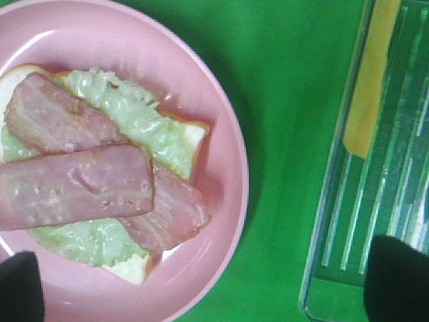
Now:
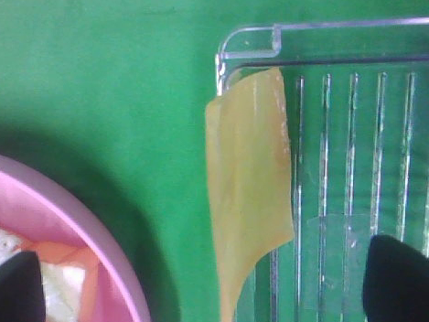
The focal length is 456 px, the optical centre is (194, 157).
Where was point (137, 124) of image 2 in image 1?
[262, 27]
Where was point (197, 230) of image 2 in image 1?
[291, 123]
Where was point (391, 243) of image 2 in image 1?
on the gripper
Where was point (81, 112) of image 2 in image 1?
[217, 10]
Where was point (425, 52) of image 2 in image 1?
out of view
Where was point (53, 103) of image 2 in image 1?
out of view
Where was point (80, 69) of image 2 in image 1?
out of view
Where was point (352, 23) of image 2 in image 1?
out of view
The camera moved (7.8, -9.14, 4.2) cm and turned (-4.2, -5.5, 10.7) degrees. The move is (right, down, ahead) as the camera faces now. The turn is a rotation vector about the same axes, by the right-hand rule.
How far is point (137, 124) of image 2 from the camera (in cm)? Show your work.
In image 1: (262, 27)
Lens distortion: small
Corrected for the turn = (262, 27) rotated by (4.2, 5.5, -10.7) degrees = (280, -27)
Disparity in y = -27 - 124 = -151 px
Pixels from centre = -27 - 157 = -184 px
Depth = (focal length · move down - pixels from centre · move ahead) / disparity = (456 · (-9.14) - (-184) · 4.2) / (-151) = (-4167.84 - (-772.8)) / (-151) = -3395.04 / (-151) = 22.5 cm
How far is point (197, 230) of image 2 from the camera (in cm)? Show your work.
In image 1: (291, 123)
Lens distortion: small
Corrected for the turn = (291, 123) rotated by (4.2, 5.5, -10.7) degrees = (327, 66)
Disparity in y = 66 - 230 = -164 px
Pixels from centre = 66 - 157 = -91 px
Depth = (focal length · move down - pixels from centre · move ahead) / disparity = (456 · (-9.14) - (-91) · 4.2) / (-164) = (-4167.84 - (-382.2)) / (-164) = -3785.64 / (-164) = 23.1 cm
